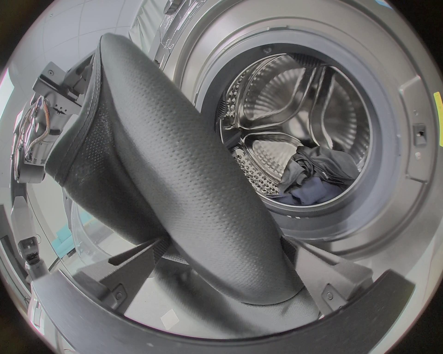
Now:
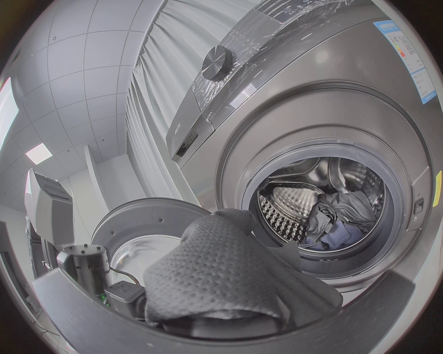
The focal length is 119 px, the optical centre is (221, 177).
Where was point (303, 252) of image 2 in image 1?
[269, 203]
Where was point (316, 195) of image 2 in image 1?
[295, 149]
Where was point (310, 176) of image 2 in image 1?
[292, 130]
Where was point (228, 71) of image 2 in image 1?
[180, 4]
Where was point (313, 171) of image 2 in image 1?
[295, 124]
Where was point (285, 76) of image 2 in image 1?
out of view
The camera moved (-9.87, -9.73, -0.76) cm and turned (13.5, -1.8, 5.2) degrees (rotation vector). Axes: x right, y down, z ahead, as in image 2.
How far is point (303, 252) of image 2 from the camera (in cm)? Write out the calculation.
In image 1: (269, 203)
Lens distortion: too large to triangulate
Estimated depth ≈ 26.4 cm
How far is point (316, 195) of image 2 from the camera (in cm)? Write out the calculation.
In image 1: (295, 149)
Lens distortion: too large to triangulate
Estimated depth ≈ 37.7 cm
